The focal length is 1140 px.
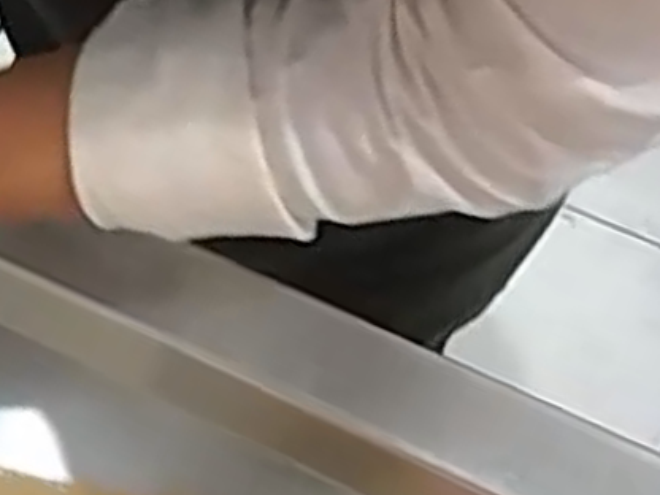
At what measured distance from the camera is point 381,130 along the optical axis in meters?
0.328

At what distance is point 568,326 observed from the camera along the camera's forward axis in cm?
154.2

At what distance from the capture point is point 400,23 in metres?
0.323

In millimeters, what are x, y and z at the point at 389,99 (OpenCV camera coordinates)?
(16, -41, 321)

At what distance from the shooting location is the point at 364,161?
0.331 m

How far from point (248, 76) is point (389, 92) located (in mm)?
41

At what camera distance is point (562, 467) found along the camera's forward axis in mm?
438

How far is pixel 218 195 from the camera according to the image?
0.346m

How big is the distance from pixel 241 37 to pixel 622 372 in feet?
4.098

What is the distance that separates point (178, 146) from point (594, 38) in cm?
11.9

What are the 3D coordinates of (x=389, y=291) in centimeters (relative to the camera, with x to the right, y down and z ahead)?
(3.5, 2.7, 71.9)

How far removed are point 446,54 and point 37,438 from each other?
231mm

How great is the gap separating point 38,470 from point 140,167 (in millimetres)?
159

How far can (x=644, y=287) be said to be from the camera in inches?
61.12

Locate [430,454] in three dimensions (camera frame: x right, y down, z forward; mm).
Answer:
(38, 80, 449)

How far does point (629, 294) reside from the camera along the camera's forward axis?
61.03 inches

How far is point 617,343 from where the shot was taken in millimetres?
1522
